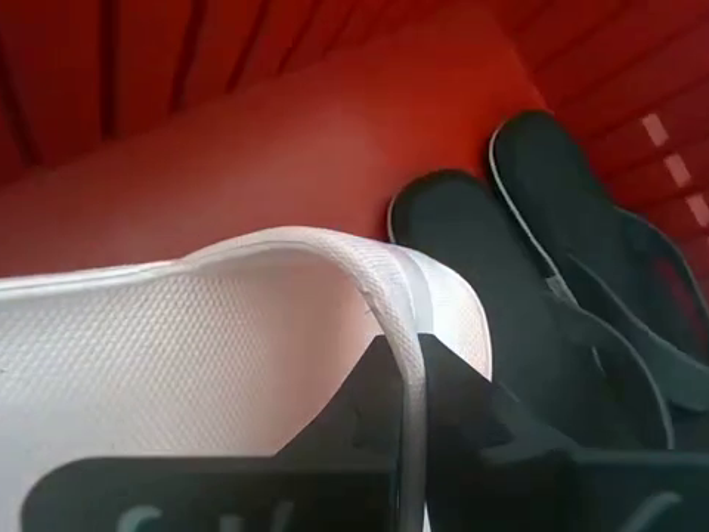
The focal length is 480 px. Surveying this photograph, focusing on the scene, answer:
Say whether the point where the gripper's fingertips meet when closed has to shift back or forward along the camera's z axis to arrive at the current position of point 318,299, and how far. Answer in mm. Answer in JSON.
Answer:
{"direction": "forward", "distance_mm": 33}

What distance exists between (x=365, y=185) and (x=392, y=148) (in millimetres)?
34

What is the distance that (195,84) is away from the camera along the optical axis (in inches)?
8.76

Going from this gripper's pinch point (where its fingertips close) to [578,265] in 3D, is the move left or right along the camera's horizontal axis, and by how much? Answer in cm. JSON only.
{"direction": "right", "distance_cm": 12.0}

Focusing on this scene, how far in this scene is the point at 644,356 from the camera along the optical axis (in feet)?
0.874

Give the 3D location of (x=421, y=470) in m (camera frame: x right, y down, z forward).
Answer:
(0.012, 0.035, 0.081)

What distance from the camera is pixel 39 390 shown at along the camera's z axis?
13.9 centimetres

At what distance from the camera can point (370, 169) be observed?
0.282 meters

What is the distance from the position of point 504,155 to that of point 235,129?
0.161 meters

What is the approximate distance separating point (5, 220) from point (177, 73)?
0.300 feet

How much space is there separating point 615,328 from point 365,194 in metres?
0.161

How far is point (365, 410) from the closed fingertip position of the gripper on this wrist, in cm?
4.1

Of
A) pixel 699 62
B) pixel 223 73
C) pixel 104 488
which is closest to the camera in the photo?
pixel 104 488

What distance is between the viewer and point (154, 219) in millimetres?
217

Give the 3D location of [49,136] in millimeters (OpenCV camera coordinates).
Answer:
(-120, -51, 189)

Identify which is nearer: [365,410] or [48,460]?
[365,410]

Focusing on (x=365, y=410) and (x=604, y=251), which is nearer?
(x=365, y=410)

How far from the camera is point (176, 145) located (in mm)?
231

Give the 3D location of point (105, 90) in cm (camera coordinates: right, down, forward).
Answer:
(-9.7, -6.8, 18.7)

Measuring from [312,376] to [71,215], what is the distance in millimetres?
130

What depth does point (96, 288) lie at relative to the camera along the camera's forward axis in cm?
14.0

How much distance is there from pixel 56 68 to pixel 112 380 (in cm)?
10.5

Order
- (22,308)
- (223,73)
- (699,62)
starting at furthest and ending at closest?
(699,62)
(223,73)
(22,308)

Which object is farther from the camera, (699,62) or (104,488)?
(699,62)

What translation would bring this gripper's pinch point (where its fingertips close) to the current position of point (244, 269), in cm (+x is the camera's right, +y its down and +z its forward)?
(-4.5, -1.8, 3.5)

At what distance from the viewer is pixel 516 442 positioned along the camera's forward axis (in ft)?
0.196

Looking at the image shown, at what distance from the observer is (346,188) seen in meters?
0.271
